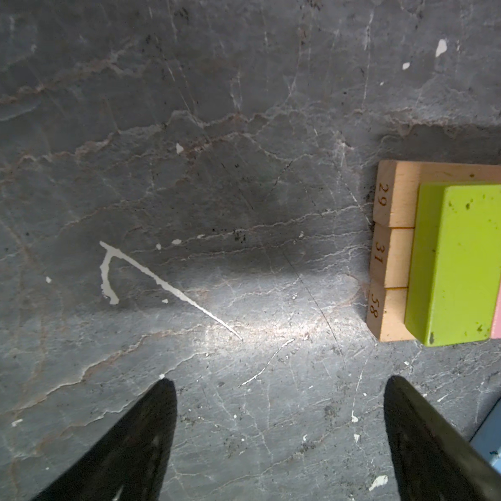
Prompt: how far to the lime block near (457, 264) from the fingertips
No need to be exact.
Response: My estimate: 3 inches.

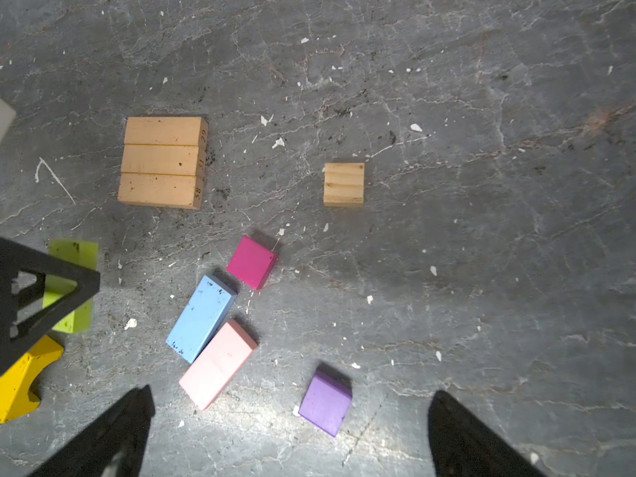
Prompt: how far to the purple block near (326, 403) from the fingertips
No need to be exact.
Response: My estimate: 5 inches.

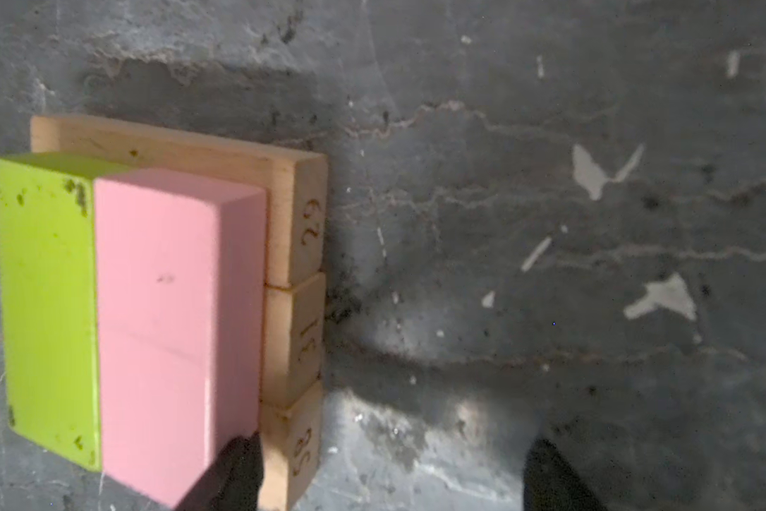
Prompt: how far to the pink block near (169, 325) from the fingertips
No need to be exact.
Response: My estimate: 2 inches.

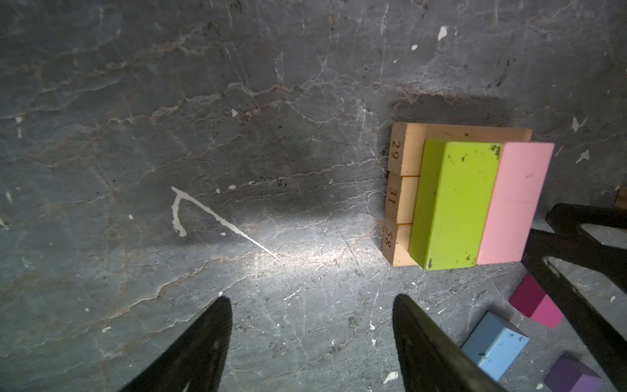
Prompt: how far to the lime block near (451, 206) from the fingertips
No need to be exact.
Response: My estimate: 3 inches.

